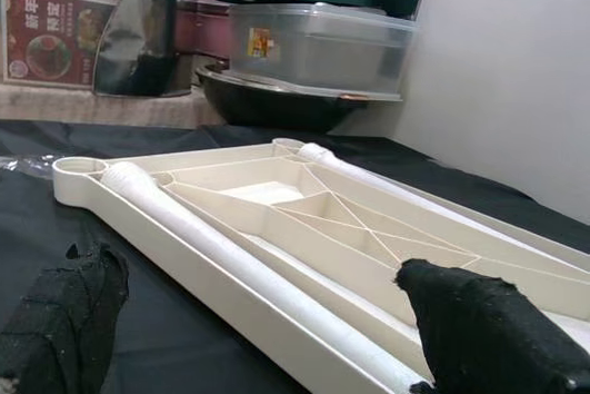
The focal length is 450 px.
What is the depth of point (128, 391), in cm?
24.3
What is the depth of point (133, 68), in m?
0.978
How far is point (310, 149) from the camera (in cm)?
59.5
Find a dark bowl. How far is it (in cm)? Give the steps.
Location: (242, 102)
Endpoints: (205, 89), (339, 123)
Span in pixels = √((339 − 205)² + (123 − 89)²) = 138 px
True span ≈ 26.7 cm
Depth = focal length × true span / span in pixels = 450 × 26.7 / 138 = 87.1 cm
